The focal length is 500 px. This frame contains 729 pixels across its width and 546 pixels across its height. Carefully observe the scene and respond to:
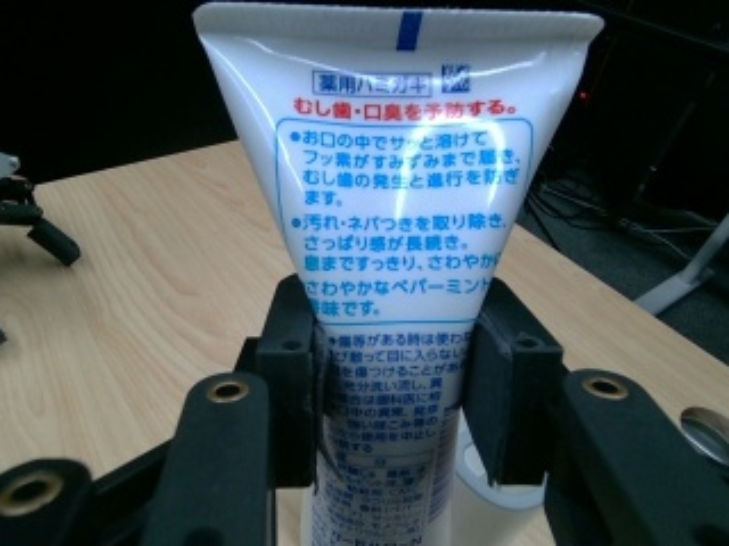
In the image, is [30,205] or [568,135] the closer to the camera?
[30,205]

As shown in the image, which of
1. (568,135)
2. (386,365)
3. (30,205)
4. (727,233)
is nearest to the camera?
(386,365)

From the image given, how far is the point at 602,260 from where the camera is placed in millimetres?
1751

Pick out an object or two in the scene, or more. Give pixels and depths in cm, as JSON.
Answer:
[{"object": "tube", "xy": [395, 205], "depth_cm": 7.8}]

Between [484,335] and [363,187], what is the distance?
3.1 centimetres

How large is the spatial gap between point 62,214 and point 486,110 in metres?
0.49

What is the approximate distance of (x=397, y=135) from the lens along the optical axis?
7.6cm

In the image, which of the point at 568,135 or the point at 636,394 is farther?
the point at 568,135

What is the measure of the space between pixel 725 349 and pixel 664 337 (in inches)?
51.65

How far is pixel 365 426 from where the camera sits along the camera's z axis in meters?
0.09

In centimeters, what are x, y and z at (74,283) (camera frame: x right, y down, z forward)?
(-23.7, 0.8, 39.5)

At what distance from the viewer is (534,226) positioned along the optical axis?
186.6cm

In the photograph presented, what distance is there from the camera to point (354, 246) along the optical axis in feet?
0.26

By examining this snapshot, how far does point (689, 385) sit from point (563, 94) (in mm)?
433

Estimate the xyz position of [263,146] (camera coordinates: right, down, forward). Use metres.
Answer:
(-0.016, -0.020, 0.077)

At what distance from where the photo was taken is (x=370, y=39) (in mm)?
73

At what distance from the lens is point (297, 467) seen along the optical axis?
7.6 cm

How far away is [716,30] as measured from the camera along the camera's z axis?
1.45 meters
